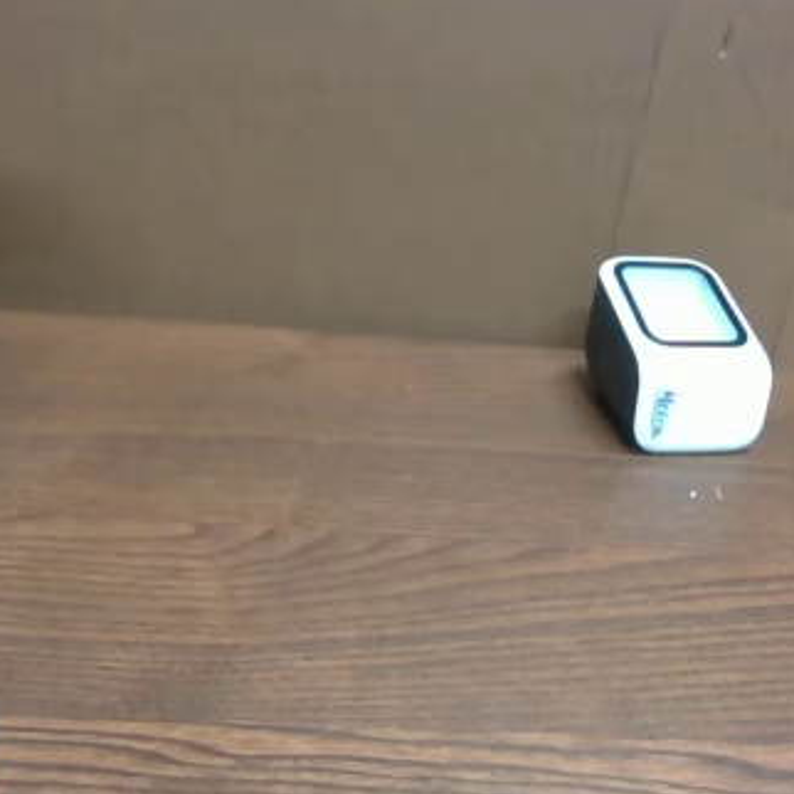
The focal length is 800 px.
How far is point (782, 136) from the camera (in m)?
0.560
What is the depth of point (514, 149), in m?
0.568
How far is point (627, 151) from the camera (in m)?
0.568
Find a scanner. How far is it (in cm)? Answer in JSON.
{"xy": [681, 356], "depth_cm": 47.7}
